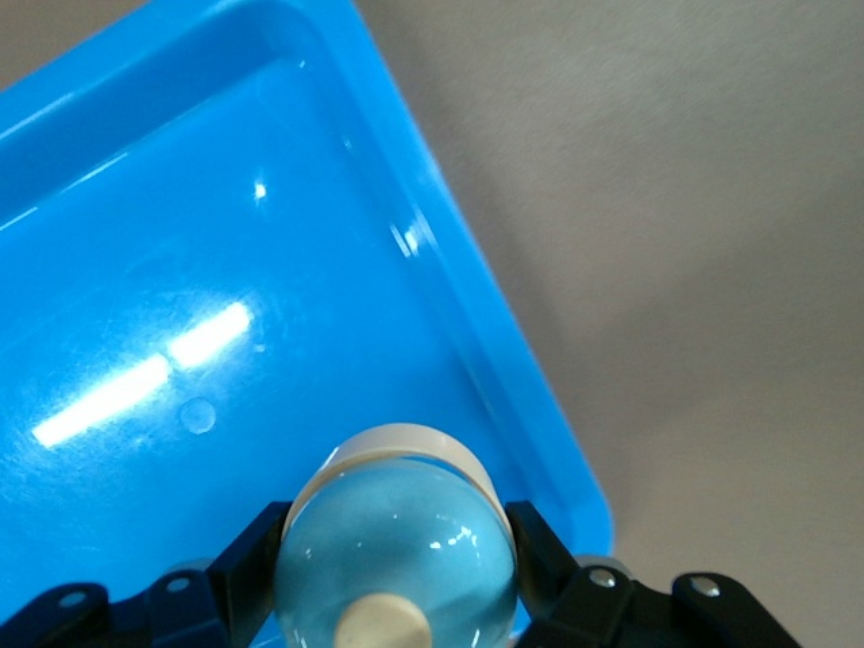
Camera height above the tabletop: 0.216 m
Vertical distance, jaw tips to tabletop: 0.063 m
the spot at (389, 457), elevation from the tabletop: 0.093 m
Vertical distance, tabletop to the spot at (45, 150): 0.022 m
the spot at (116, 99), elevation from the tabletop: 0.025 m
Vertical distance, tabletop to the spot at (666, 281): 0.000 m
